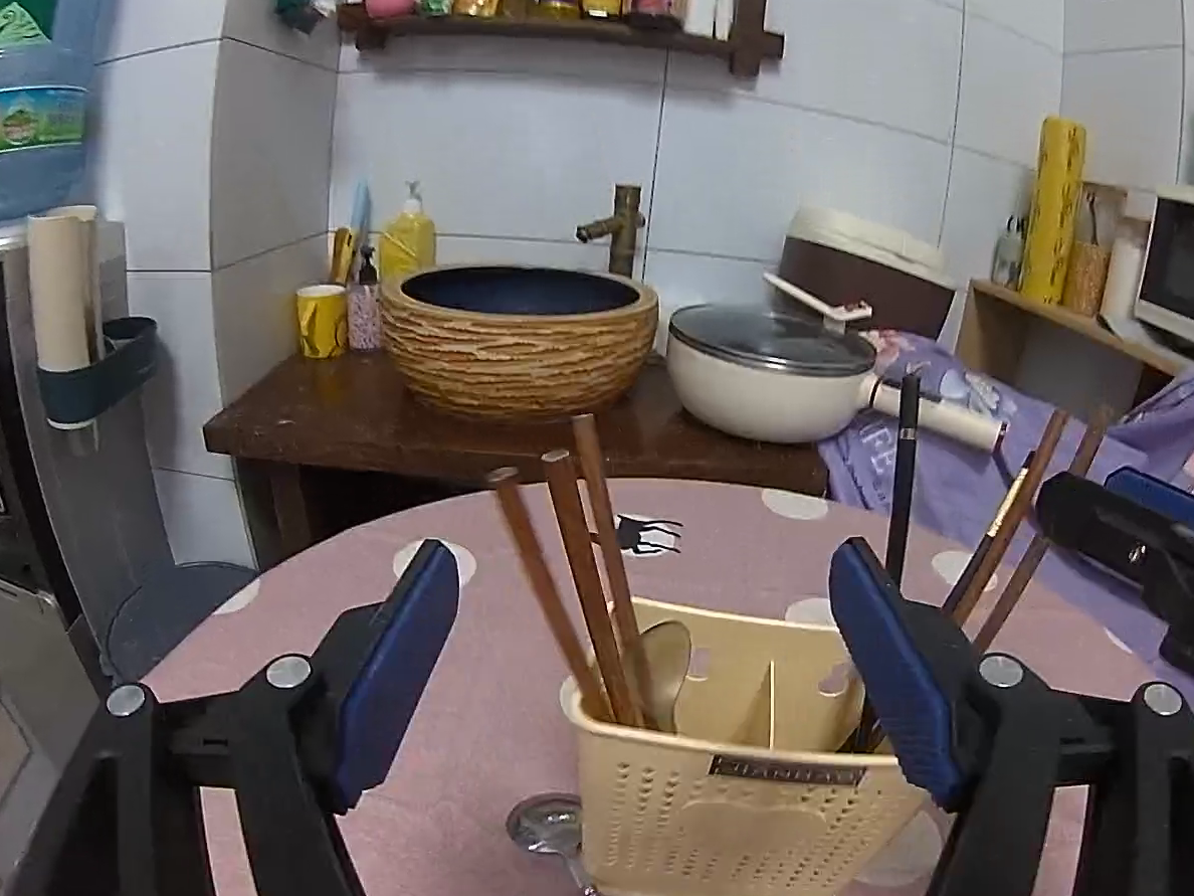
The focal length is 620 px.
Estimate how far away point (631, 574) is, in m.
0.504
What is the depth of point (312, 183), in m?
0.916
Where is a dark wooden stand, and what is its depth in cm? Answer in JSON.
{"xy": [315, 415], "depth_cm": 71.5}
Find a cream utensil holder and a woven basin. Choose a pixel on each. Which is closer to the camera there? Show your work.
Cream utensil holder: at (733, 815), depth ≈ 18.6 cm
Woven basin: at (481, 343), depth ≈ 68.2 cm
Comparison: 18.6 < 68.2
Closer to the camera: cream utensil holder
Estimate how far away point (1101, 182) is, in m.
0.892
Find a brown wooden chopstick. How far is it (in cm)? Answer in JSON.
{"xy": [504, 479], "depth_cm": 16.1}
